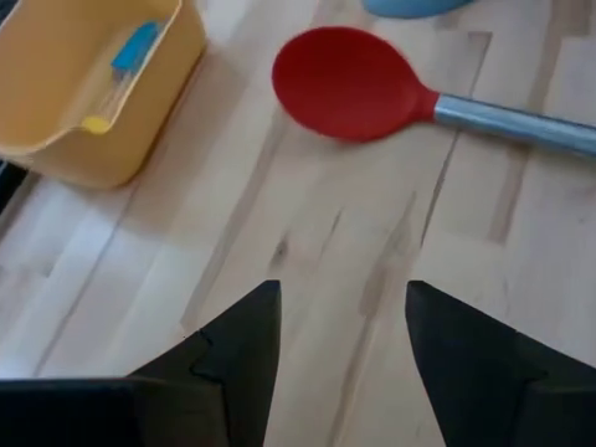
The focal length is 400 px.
Question: I need to center on the red spoon. Shift left or right?
Answer: Going by the photo, right.

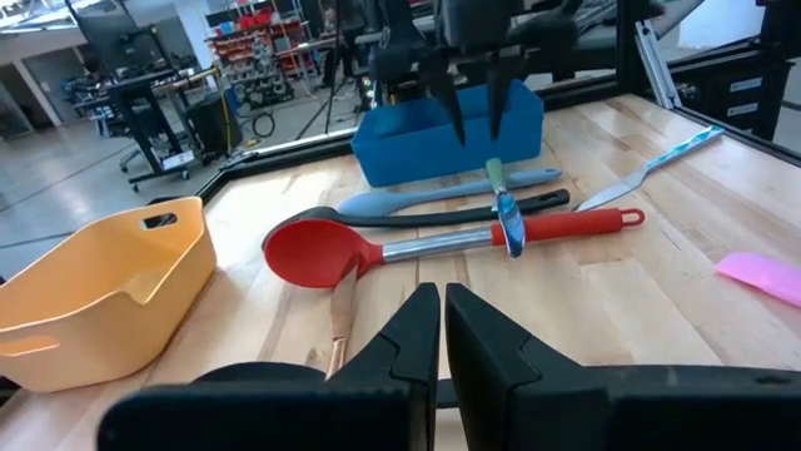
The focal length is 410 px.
Question: I need to center on the orange tub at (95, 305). Shift left or right?
Answer: Going by the photo, left.

